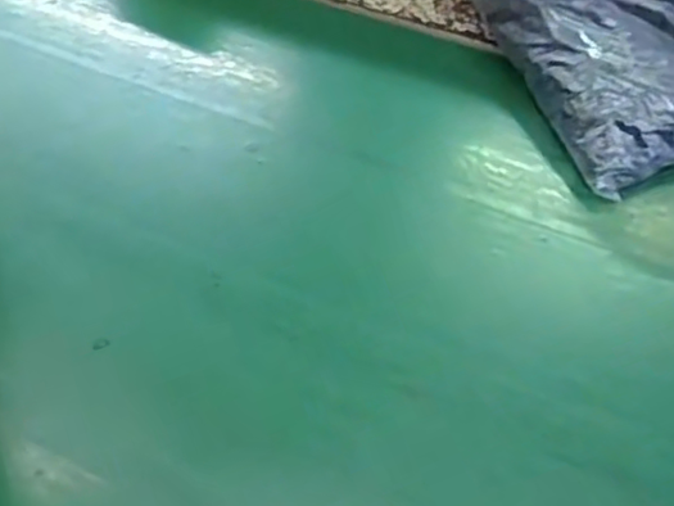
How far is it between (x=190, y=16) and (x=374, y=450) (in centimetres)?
32.2

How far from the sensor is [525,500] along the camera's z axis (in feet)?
1.171

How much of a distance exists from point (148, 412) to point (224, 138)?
0.581ft

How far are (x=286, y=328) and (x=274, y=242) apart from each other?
0.178 ft

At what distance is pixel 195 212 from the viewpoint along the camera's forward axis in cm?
42.3

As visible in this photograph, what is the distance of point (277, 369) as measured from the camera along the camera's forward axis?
380 millimetres

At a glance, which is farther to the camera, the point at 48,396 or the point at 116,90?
the point at 116,90

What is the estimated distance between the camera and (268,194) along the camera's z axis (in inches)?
17.22

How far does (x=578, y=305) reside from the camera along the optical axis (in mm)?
411

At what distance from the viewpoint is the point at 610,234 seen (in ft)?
1.435

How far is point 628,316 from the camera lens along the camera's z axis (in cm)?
40.9

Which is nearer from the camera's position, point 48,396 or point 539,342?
point 48,396

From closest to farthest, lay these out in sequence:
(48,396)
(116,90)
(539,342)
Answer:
(48,396), (539,342), (116,90)

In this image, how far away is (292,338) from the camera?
1.270ft

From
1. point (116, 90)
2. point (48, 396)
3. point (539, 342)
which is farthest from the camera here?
point (116, 90)

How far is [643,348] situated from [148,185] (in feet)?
0.908

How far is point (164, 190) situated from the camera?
432mm

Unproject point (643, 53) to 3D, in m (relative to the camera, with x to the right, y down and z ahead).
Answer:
(0.175, -0.118, 0.453)

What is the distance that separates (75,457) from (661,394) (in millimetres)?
279

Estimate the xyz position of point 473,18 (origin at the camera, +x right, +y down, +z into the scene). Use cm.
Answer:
(9.2, -16.4, 52.3)

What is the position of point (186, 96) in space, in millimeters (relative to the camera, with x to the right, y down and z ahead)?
(-98, -101, 470)

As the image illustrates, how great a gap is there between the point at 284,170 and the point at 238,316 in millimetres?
104
